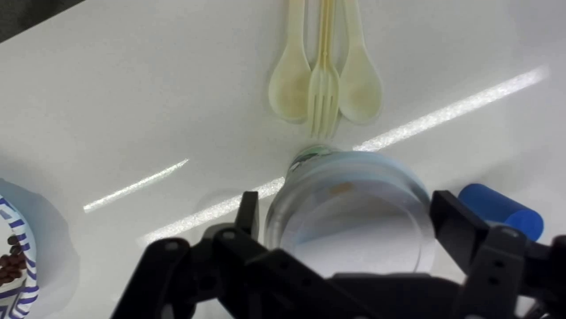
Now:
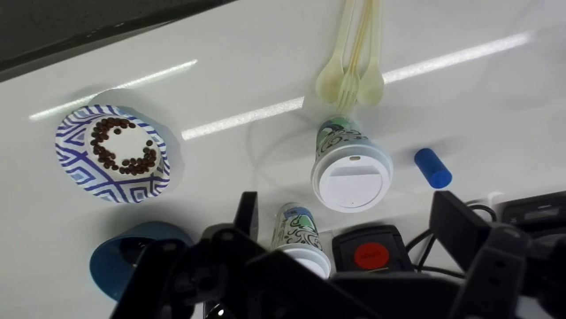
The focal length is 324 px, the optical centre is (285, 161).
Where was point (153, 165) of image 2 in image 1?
[26, 264]
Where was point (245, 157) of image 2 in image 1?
[175, 233]
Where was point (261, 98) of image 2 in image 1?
[187, 130]
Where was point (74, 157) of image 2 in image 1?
out of view
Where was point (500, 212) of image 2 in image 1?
out of view
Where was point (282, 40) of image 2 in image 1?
[205, 32]
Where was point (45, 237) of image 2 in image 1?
out of view
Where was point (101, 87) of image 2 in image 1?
out of view
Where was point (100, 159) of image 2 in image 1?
out of view
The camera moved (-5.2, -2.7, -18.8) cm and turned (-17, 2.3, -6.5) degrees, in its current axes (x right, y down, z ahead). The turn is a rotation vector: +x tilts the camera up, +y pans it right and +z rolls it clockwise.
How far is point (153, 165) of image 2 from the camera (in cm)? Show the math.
In image 1: (26, 264)
Lens distortion: small
Corrected for the turn = (26, 264) rotated by (17, -2.3, 6.5) degrees = (9, 136)
Shift in x = 9 - 153 = -144 px
Pixels from centre = 9 - 285 = -276 px
Depth = (focal length * move right - pixels from centre * move ahead) / shift = (324 * (-5.2) - (-276) * (-18.8)) / (-144) = (-1684.8 - 5188.8) / (-144) = -6873.6 / (-144) = 47.7 cm
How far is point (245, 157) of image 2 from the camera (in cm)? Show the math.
In image 1: (175, 233)
Lens distortion: small
Corrected for the turn = (175, 233) rotated by (17, -2.3, 6.5) degrees = (160, 123)
Shift in x = 160 - 245 = -85 px
Pixels from centre = 160 - 285 = -125 px
Depth = (focal length * move right - pixels from centre * move ahead) / shift = (324 * (-5.2) - (-125) * (-18.8)) / (-85) = (-1684.8 - 2350) / (-85) = -4034.8 / (-85) = 47.5 cm
